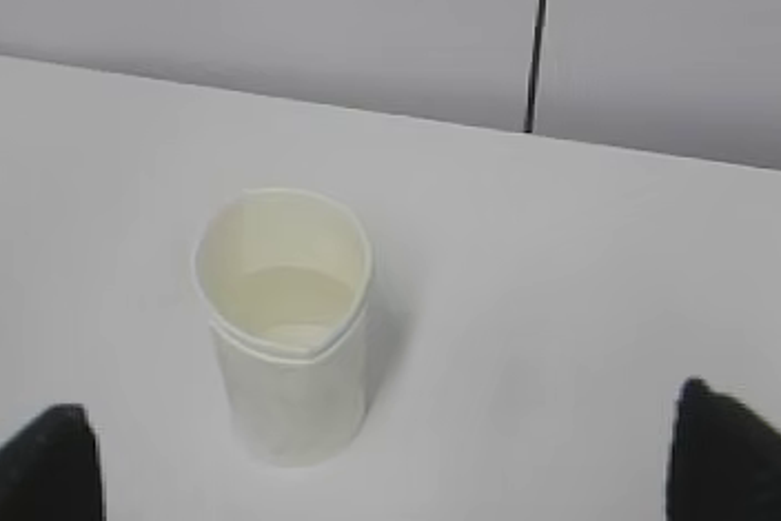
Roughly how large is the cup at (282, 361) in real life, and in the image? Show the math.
Real span: about 10.6 cm
Endpoints: (282, 189), (282, 464)
Span in the image = 464 - 189 = 275 px
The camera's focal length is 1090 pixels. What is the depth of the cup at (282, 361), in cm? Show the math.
Distance = focal length * real span / span in the image = 1090 * 10.6 / 275 = 42.0 cm
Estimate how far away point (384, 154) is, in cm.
56.6
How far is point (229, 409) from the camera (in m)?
0.427
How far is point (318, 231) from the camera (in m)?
0.421
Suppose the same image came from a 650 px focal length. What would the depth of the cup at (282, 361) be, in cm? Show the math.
Distance = focal length * real span / span in the image = 650 * 10.6 / 275 = 25.1 cm
